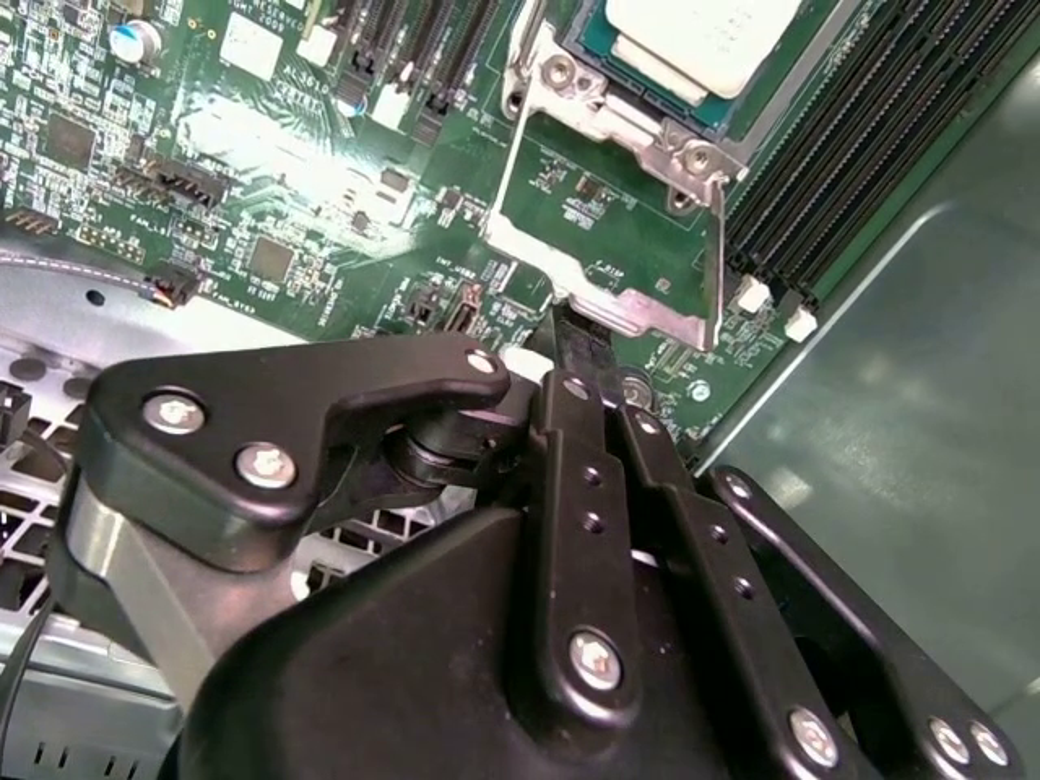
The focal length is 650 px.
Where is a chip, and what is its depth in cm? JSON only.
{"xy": [70, 142], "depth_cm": 17.3}
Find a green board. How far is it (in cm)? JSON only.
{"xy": [348, 220], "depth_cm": 18.9}
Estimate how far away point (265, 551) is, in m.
0.069
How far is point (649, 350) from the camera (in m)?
0.219
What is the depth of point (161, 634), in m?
0.066
